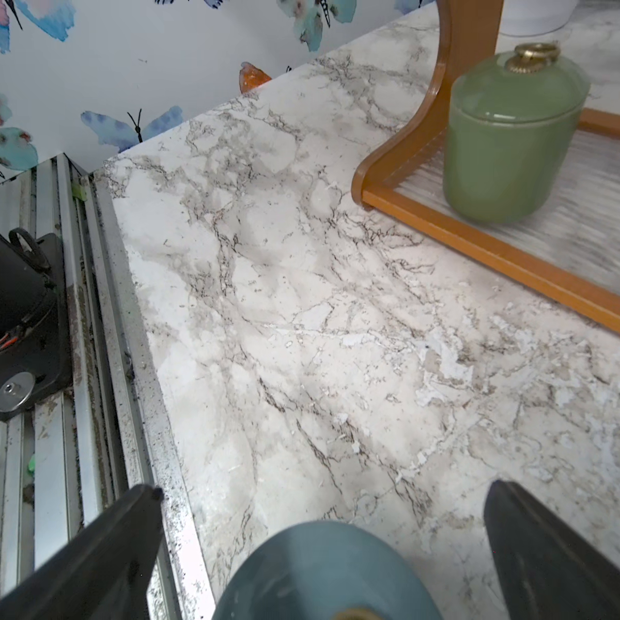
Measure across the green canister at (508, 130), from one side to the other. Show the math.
Actual size ≈ 7.2 cm
Edge pixels: (449, 110), (566, 150)
Size in pixels = √((566 − 449)² + (150 − 110)²) = 124 px
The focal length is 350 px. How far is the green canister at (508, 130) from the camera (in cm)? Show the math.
Depth = focal length × actual size ÷ size in pixels = 350 × 7.2 ÷ 124 = 20.3 cm
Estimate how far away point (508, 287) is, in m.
0.239
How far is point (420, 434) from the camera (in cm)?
19.5
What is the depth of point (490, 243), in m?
0.234
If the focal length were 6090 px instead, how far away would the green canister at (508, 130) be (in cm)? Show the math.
Depth = focal length × actual size ÷ size in pixels = 6090 × 7.2 ÷ 124 = 353.6 cm
